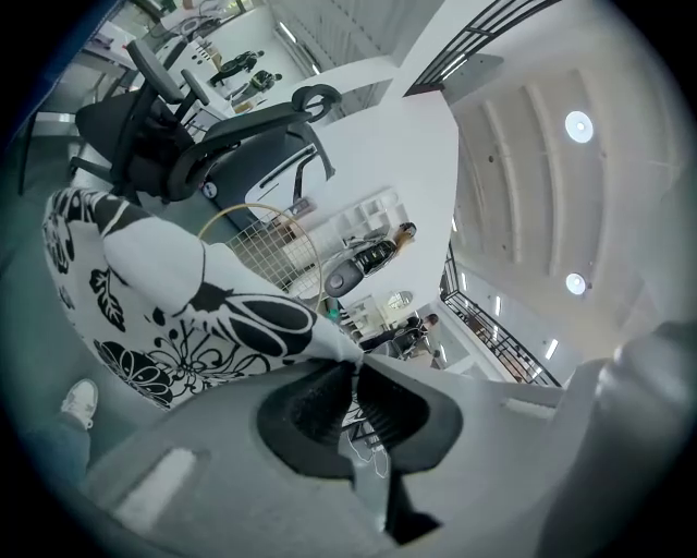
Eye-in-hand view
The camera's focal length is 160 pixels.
Query: How far away from the viewer does the spot at [357, 217] sit? (in m)
Result: It's 2.4 m away.
Query: how far apart the spot at [378, 313] and the spot at [400, 189]
(in m)
Result: Somewhere around 2.2 m.
Query: Camera distance of the spot at [378, 313]? (in m)
Result: Looks like 3.0 m.
Query: Let me know the depth of the spot at [418, 146]. (in m)
Result: Roughly 2.2 m from the viewpoint.
